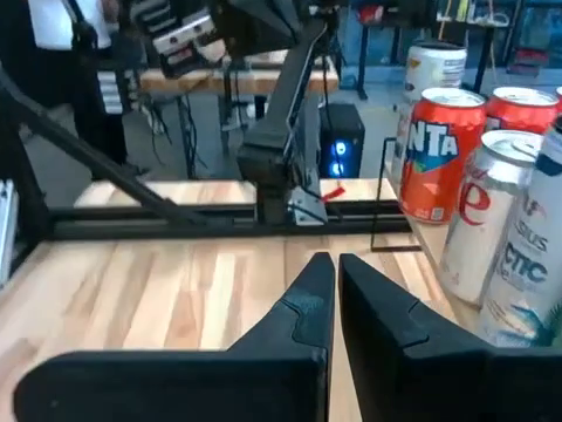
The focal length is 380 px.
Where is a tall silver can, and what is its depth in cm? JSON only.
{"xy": [500, 163], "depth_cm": 23.6}
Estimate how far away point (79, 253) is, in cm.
55.9
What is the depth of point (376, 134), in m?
2.98
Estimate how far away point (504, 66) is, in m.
4.50
